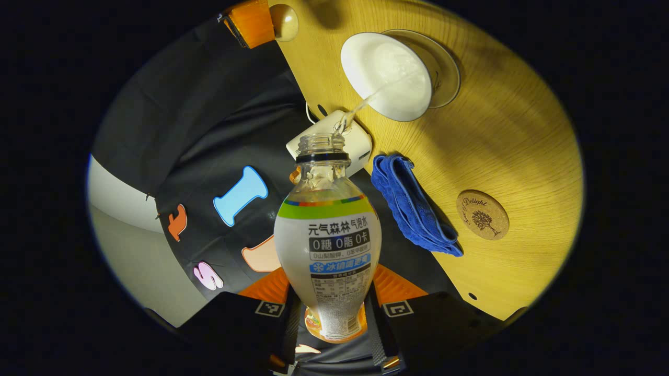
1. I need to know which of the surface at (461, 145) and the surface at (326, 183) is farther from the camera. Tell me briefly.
The surface at (461, 145), I'd say.
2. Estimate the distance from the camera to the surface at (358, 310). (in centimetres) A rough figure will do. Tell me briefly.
I'd estimate 9 cm.
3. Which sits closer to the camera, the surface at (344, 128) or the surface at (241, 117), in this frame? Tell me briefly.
The surface at (344, 128) sits closer.
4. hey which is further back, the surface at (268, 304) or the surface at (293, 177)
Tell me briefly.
The surface at (293, 177) is the more distant one.
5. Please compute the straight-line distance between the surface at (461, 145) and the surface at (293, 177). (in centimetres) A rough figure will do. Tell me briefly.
Estimated: 40 cm.
